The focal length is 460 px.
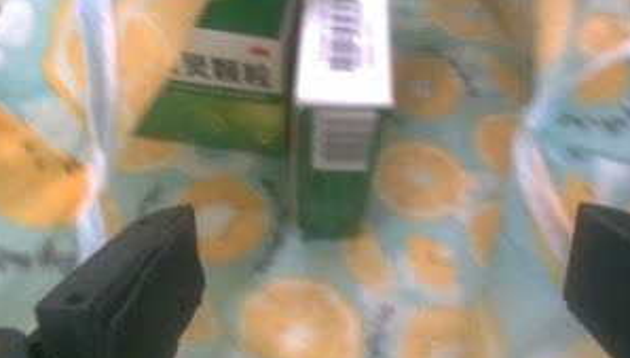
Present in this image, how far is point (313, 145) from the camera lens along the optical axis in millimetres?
150

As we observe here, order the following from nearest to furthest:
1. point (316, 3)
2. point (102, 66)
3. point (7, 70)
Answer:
point (316, 3) → point (102, 66) → point (7, 70)

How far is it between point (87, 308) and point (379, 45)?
4.54 inches

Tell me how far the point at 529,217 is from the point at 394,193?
0.216ft

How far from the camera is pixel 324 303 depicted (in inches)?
7.41

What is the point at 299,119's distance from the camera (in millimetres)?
141

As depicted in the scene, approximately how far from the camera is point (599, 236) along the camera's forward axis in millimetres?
83

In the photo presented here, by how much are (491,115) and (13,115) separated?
24.6 centimetres

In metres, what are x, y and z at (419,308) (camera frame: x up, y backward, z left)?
(-0.054, -0.186, -0.044)

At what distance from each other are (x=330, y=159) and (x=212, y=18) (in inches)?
2.78

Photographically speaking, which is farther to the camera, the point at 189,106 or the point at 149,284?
the point at 189,106

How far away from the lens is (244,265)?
196 mm

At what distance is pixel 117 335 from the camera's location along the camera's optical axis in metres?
0.067

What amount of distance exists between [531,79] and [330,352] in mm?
198

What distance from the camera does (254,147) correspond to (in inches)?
8.88

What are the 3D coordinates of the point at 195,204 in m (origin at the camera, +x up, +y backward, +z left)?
(-0.012, -0.209, 0.054)

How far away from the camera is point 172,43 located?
17.8 cm

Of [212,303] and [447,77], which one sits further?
[447,77]

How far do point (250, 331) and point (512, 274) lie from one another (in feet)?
0.380

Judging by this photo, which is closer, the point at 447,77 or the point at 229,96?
the point at 229,96

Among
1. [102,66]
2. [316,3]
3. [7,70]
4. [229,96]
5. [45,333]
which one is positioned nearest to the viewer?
[45,333]

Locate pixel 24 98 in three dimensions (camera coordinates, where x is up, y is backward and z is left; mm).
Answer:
(40, -236, 145)

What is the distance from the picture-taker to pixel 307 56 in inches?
5.61
